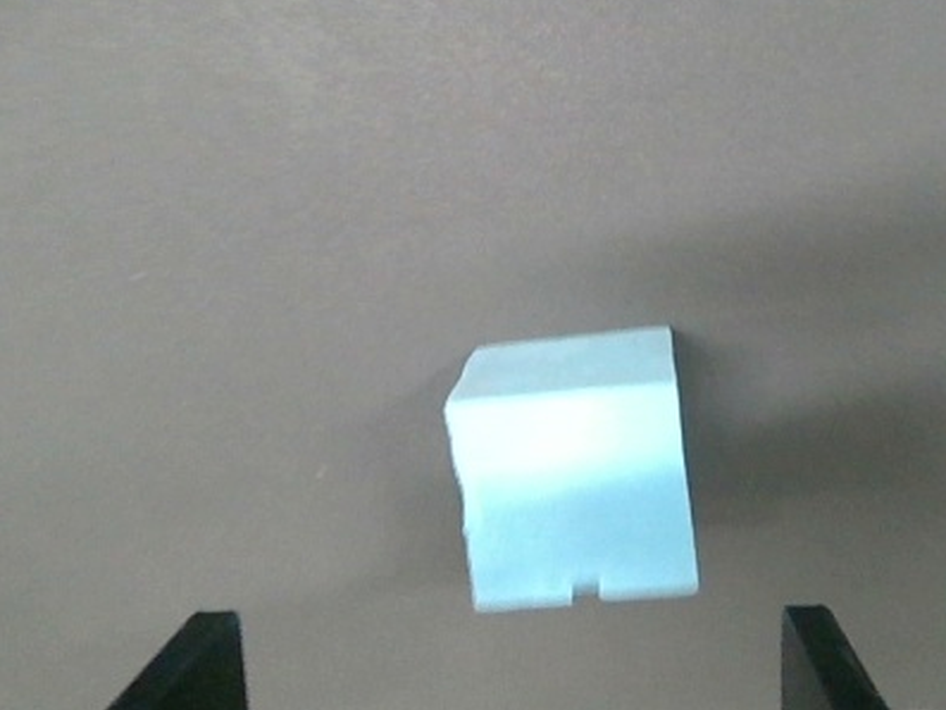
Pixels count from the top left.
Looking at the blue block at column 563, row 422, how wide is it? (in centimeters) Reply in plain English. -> 5.7 centimeters or so.
